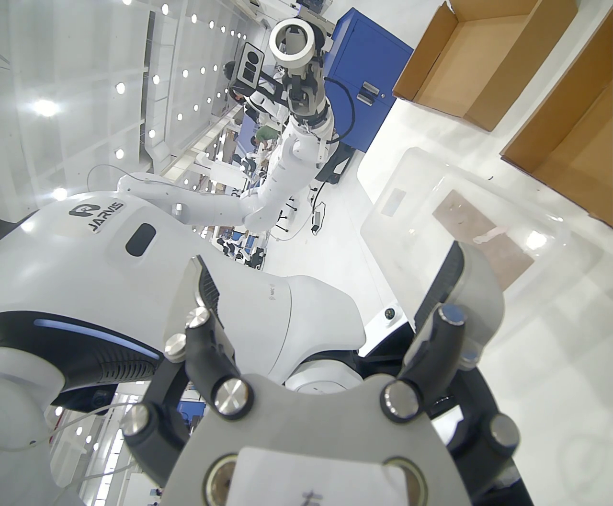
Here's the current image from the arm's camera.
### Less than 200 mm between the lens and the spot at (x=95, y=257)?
No.

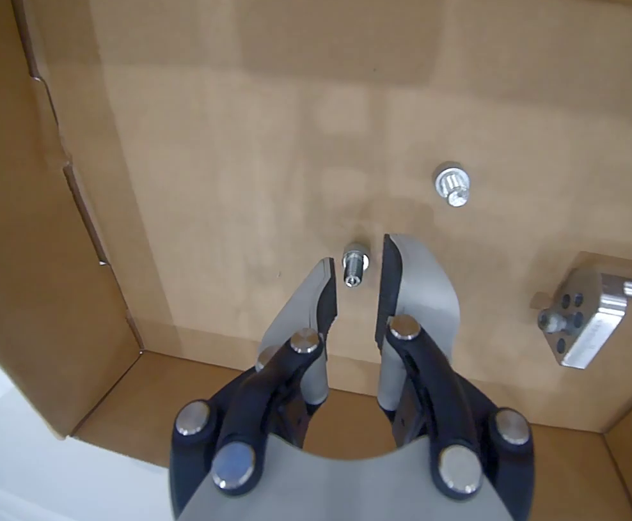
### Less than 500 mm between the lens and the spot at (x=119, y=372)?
Yes.

